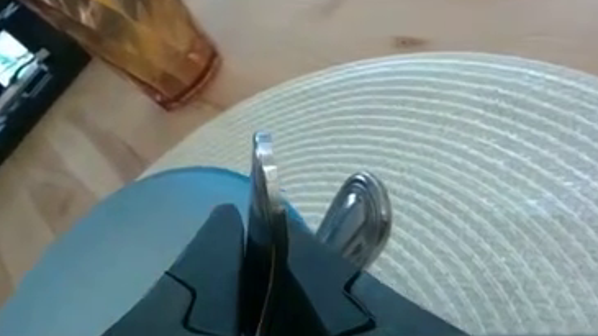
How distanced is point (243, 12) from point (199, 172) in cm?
23.7

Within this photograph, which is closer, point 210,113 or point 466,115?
point 466,115

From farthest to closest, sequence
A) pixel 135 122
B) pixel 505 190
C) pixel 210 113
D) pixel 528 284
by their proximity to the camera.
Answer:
pixel 135 122 → pixel 210 113 → pixel 505 190 → pixel 528 284

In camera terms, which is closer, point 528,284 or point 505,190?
point 528,284

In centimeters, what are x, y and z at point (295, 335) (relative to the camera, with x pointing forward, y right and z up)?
(8.0, -0.1, -2.4)

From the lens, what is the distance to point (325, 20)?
13.32 inches

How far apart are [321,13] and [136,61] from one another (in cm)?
12.3

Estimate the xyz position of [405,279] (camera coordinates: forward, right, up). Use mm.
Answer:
(210, 38, -41)

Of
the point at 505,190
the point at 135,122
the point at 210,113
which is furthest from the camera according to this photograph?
the point at 135,122

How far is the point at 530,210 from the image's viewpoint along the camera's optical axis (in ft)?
0.659

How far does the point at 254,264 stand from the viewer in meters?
0.093

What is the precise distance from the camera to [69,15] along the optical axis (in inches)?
11.83

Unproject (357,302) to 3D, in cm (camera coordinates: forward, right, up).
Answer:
(7.1, 0.7, -1.7)

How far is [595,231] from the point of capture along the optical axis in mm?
186

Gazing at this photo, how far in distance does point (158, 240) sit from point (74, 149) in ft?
0.813

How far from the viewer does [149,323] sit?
6.1 cm

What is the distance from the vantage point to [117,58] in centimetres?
33.0

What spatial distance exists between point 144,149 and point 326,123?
149 mm

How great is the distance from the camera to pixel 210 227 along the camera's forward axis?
95 millimetres

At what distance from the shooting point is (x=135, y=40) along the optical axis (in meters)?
0.324

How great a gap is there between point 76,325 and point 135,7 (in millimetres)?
190

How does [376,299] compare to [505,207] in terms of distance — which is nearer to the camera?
[376,299]

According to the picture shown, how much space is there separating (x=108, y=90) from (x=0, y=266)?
0.176 m
